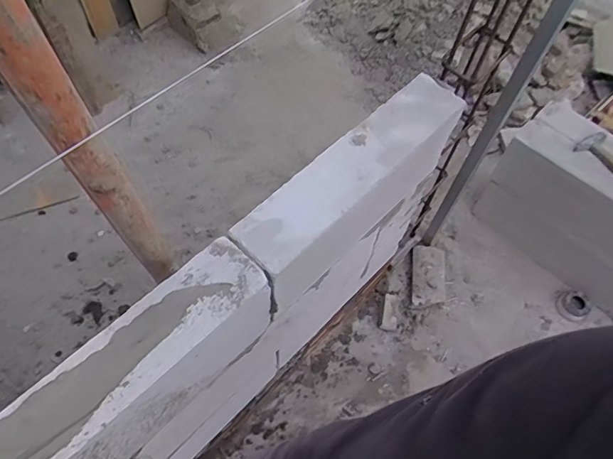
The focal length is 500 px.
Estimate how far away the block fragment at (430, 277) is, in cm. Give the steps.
Edges: (423, 245), (422, 308)
Physical size ≈ 19.5 cm
Apparent size = √((423 − 422)² + (308 − 245)²) = 63 px
Depth = focal length × physical size ÷ apparent size = 500 × 19.5 ÷ 63 = 154.8 cm
